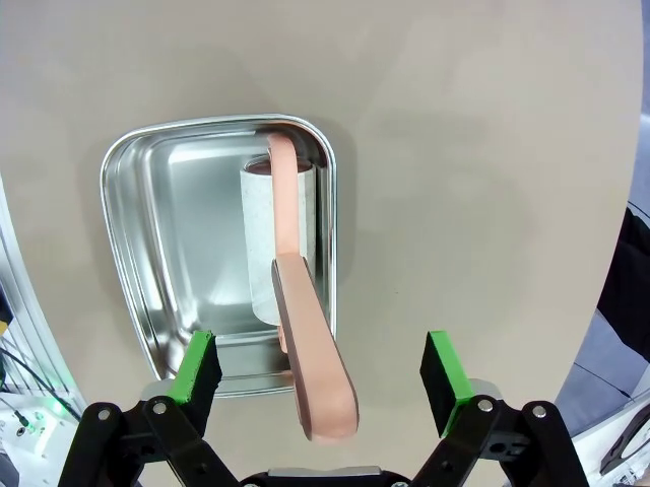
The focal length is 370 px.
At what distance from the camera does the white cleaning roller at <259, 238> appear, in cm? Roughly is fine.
21 centimeters

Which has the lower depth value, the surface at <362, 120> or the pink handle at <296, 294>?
the pink handle at <296, 294>

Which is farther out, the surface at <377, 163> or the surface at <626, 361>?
the surface at <626, 361>

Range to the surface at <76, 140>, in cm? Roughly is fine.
20 centimeters

